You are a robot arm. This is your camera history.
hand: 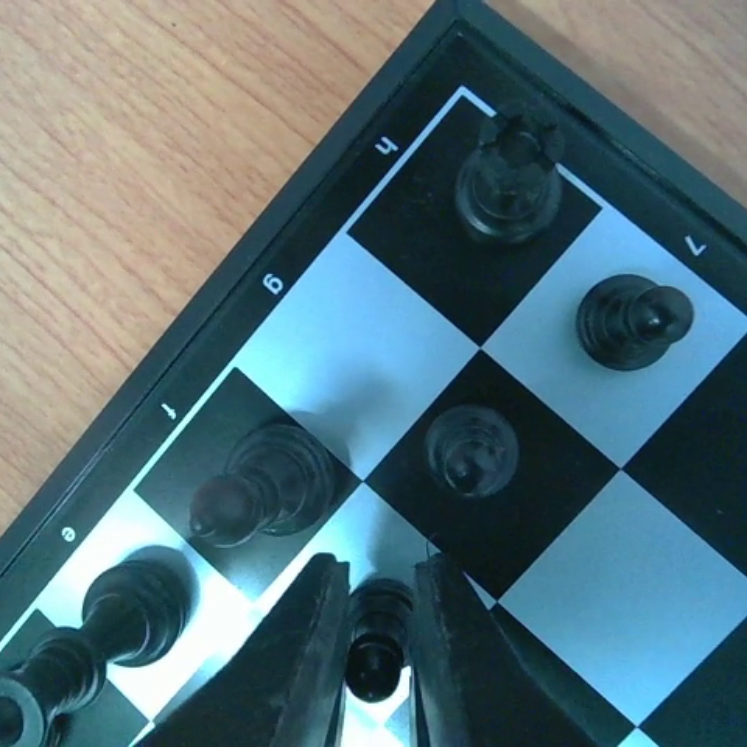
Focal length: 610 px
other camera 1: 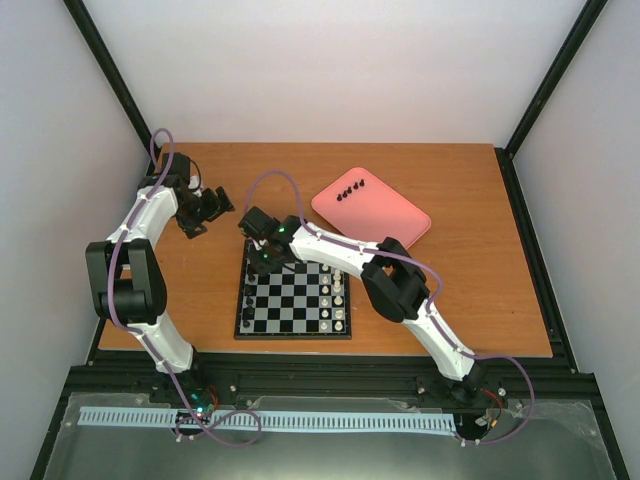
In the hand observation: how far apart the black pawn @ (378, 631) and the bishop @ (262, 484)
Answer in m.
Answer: 0.030
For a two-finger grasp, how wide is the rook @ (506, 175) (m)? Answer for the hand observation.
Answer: 0.016
